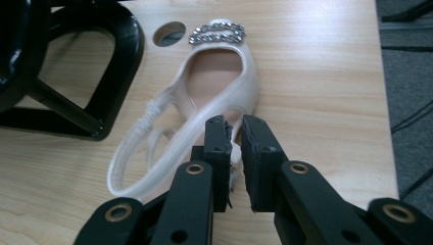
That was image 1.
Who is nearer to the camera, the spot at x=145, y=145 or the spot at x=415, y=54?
the spot at x=145, y=145
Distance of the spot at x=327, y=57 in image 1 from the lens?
22.9 cm
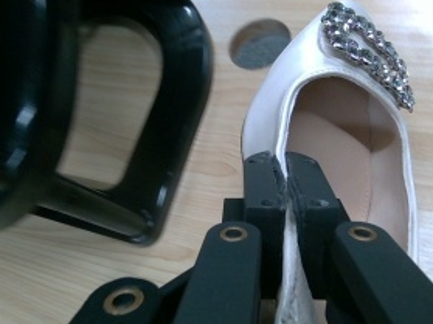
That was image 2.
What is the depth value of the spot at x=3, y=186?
13.6 cm
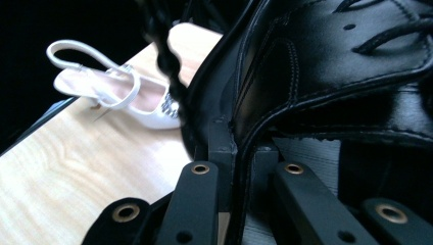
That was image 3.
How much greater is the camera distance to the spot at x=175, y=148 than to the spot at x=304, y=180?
24.8 cm
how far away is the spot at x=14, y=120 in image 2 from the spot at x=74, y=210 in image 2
5.4 cm
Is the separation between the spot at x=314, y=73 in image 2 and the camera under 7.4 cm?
nope
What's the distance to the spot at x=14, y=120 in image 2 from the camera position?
13.3 cm
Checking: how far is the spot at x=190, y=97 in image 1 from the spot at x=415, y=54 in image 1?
113.5 cm
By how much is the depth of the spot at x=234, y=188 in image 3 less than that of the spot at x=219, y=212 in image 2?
13.2 cm
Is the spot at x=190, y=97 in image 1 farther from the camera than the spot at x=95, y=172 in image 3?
nope
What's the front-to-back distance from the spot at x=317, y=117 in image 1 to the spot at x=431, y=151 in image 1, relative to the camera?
55.1 cm
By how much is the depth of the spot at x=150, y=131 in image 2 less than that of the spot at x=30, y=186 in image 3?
5.9 cm
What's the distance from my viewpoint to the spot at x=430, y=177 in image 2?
17.7 cm
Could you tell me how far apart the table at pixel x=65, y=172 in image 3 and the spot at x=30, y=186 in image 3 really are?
4.9 cm
